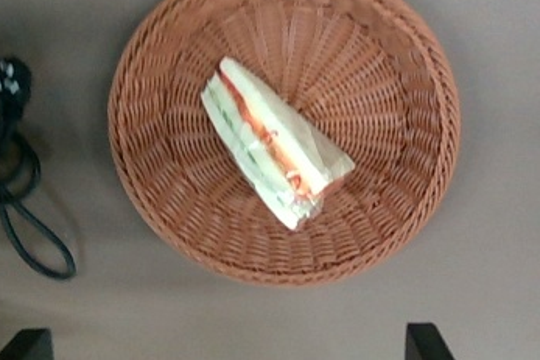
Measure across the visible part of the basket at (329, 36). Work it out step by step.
Actual size ≈ 28.9 cm
Edge pixels: (109, 121), (459, 121)
Size in the image = 459 - 109 = 350 px
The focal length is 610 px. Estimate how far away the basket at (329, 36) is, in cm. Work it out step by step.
Distance = focal length · actual size / size in the image = 610 · 28.9 / 350 = 50.4 cm
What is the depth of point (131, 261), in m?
0.61
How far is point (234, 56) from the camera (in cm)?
52.0
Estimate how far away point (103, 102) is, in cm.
55.3
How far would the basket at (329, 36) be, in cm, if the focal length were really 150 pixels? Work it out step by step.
Distance = focal length · actual size / size in the image = 150 · 28.9 / 350 = 12.4 cm
